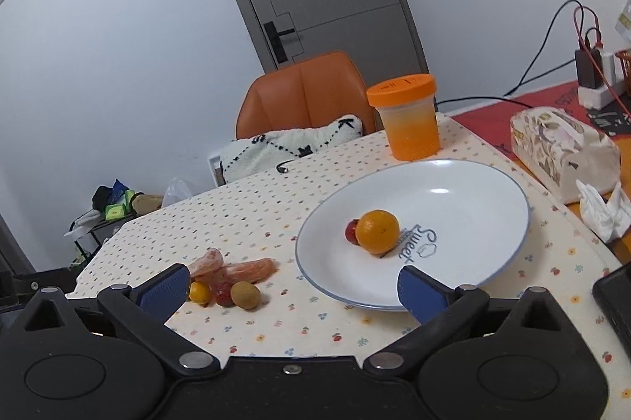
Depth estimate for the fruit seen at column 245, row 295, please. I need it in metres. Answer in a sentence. The camera is separated from the fruit seen at column 245, row 295 by 0.282 m.
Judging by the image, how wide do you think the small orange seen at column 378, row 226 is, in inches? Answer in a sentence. The real-world width of the small orange seen at column 378, row 226 is close to 1.5 in.
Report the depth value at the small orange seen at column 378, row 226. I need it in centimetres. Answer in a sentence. From the lens, the small orange seen at column 378, row 226 is about 27.1 cm away.
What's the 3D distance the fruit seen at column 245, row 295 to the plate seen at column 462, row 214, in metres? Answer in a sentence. Taking depth into account, the fruit seen at column 245, row 295 and the plate seen at column 462, row 214 are 0.217 m apart.
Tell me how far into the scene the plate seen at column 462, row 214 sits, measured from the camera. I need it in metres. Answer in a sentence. The estimated depth of the plate seen at column 462, row 214 from the camera is 0.278 m.
